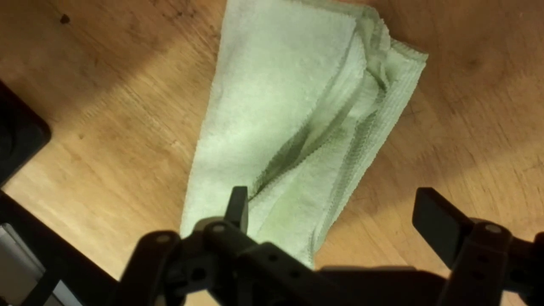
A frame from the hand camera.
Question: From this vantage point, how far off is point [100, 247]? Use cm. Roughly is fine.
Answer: Roughly 27 cm

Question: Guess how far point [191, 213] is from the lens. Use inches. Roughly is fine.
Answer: Roughly 8 in

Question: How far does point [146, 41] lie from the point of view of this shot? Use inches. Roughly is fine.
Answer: Roughly 8 in

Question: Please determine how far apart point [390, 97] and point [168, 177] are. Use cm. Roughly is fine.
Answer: Roughly 17 cm

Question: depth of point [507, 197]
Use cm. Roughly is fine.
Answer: Roughly 23 cm

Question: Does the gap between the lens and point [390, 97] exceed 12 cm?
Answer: Yes

